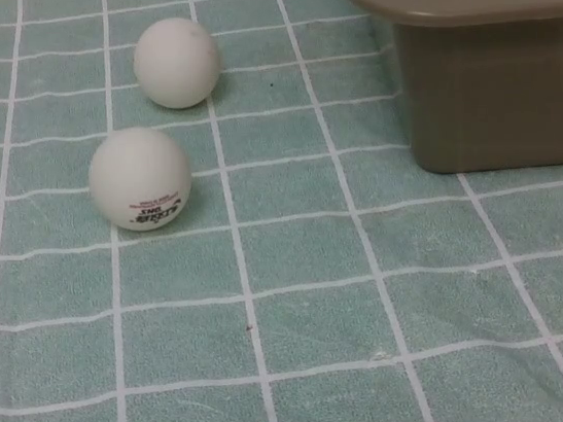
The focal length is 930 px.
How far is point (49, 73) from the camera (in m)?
0.458
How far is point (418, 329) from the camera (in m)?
0.316
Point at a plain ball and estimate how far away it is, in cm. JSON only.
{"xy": [176, 63], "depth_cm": 41.0}
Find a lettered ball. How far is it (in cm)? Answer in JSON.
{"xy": [139, 177], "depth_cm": 34.5}
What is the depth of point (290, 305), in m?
0.328
